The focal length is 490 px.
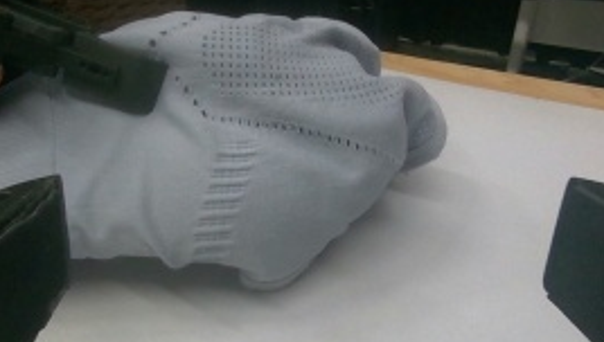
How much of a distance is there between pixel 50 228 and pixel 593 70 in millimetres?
2213

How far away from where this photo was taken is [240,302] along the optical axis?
242 mm

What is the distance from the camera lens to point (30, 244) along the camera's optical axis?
0.070 m

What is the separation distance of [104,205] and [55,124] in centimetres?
4.2

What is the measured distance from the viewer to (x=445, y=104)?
0.424 meters

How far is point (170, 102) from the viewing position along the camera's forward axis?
0.207 metres

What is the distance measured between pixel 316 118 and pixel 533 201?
16.8 centimetres

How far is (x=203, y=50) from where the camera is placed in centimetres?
20.5

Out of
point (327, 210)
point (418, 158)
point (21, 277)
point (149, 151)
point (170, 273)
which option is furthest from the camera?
point (418, 158)

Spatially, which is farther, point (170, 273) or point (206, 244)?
point (170, 273)

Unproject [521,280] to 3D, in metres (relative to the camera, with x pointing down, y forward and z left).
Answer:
(0.055, 0.255, -0.109)

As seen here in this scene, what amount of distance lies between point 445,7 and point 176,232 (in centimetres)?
215.5

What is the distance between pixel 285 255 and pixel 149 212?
0.064 metres

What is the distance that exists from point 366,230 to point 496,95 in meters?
0.221

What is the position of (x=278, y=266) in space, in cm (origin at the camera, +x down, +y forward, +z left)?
(4.4, 22.6, 1.1)

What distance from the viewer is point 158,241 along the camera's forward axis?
20.5 centimetres

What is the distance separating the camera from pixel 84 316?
233mm

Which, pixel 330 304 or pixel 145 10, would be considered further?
pixel 145 10

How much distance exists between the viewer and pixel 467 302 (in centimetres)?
24.3

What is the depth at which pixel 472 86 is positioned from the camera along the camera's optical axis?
1.488ft

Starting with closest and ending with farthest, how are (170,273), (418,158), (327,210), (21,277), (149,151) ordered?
(21,277) < (149,151) < (327,210) < (170,273) < (418,158)

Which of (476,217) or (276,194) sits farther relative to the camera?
(476,217)

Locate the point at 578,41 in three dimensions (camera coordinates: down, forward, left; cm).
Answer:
(-39.6, 157.0, -83.6)
